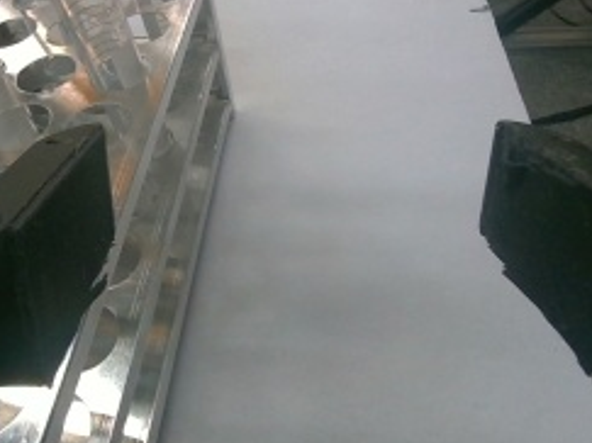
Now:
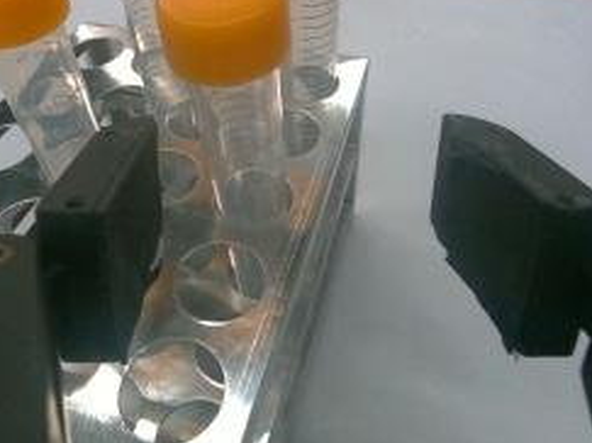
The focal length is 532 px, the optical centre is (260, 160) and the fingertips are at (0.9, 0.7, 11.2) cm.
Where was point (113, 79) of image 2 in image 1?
out of view
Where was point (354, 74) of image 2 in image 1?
out of view
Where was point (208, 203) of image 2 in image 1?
[84, 82]
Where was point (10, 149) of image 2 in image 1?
out of view
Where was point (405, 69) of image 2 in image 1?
out of view
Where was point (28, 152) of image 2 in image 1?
out of view
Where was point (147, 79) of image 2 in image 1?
[25, 10]
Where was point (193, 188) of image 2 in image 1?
[71, 75]
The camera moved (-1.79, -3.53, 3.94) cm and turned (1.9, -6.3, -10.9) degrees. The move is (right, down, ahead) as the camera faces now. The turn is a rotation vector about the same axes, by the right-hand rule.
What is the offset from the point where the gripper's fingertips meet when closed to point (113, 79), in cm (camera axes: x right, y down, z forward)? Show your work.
Match in image 1: out of view, so can't triangulate
Depth ≈ 16.2 cm
Right of the camera = (x − centre x) × depth ÷ focal length = (113 − 260) × 16.2 ÷ 532 = -4.5 cm
Down from the camera = (y − centre y) × depth ÷ focal length = (79 − 160) × 16.2 ÷ 532 = -2.5 cm
Offset = (right, down, depth) − fingertips = (-4.5, -2.5, 16.2) − (0.9, 0.7, 11.2) = (-5.4, -3.2, 5.0) cm
Would the fingertips close on that exact spot? no
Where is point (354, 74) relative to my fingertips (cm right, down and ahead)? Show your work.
Match in image 1: out of view, so can't triangulate
Depth ≈ 15.7 cm
Right of the camera = (x − centre x) × depth ÷ focal length = (354 − 260) × 15.7 ÷ 532 = 2.8 cm
Down from the camera = (y − centre y) × depth ÷ focal length = (74 − 160) × 15.7 ÷ 532 = -2.5 cm
Offset = (right, down, depth) − fingertips = (2.8, -2.5, 15.7) − (0.9, 0.7, 11.2) = (1.9, -3.2, 4.5) cm
Would the fingertips close on that exact spot? no
